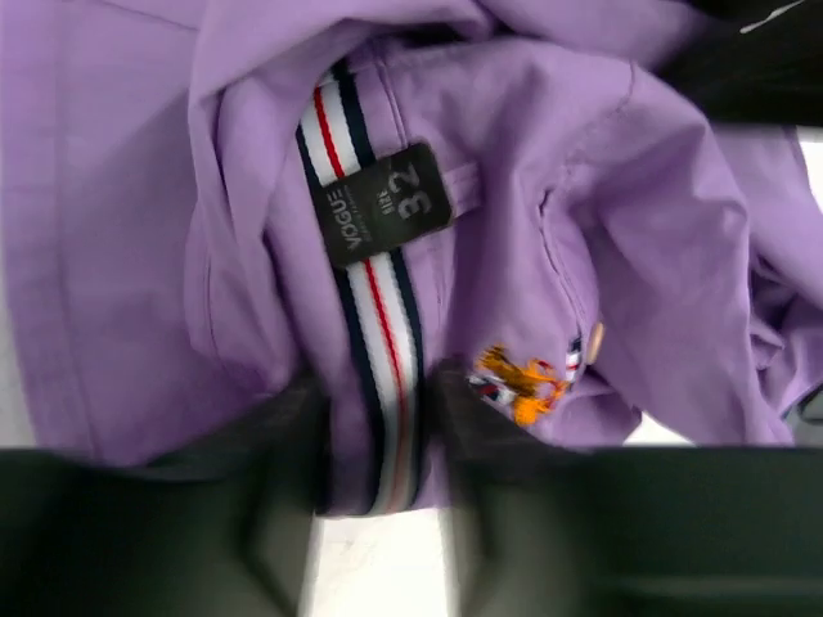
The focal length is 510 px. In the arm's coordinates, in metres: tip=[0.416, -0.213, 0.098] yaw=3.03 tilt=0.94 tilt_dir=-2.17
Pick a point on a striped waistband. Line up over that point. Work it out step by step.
Striped waistband: at (373, 296)
Where the gripper would land: (383, 370)
Gap right in the picture: about -0.009 m
Gap up in the picture: about 0.022 m
Picture right, in the arm's axes = (cos(yaw), sin(yaw)) = (cos(3.03), sin(3.03)) = (-0.994, 0.111)
Picture up, in the arm's axes = (-sin(yaw), cos(yaw)) = (-0.111, -0.994)
Move = gap right * picture right + gap up * picture up = -0.009 * (-0.994, 0.111) + 0.022 * (-0.111, -0.994) = (0.007, -0.023) m
Target = tip + move = (0.416, -0.213) + (0.007, -0.023) = (0.423, -0.236) m
Length of the move = sqrt(0.007^2 + (-0.023)^2) = 0.024 m
Lined up already (within 0.02 m)? 0.024 >= 0.02, so no
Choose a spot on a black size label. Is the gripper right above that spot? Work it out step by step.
Black size label: at (383, 199)
Where the gripper would land: (383, 370)
Gap right in the picture: about -0.008 m
Gap up in the picture: about 0.047 m
Picture right, in the arm's axes = (cos(yaw), sin(yaw)) = (cos(3.03), sin(3.03)) = (-0.994, 0.111)
Picture up, in the arm's axes = (-sin(yaw), cos(yaw)) = (-0.111, -0.994)
Move = gap right * picture right + gap up * picture up = -0.008 * (-0.994, 0.111) + 0.047 * (-0.111, -0.994) = (0.003, -0.048) m
Target = tip + move = (0.416, -0.213) + (0.003, -0.048) = (0.419, -0.261) m
Length of the move = sqrt(0.003^2 + (-0.048)^2) = 0.048 m
Lined up (within 0.02 m)? 0.048 >= 0.02, so no
